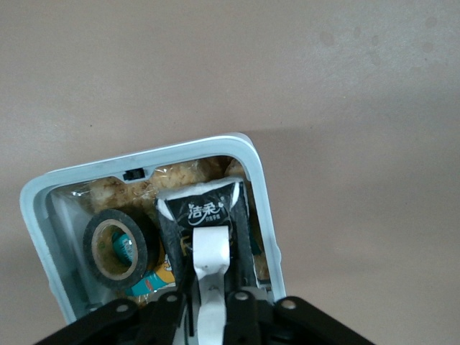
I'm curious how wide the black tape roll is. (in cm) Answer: Looks like 5.3 cm.
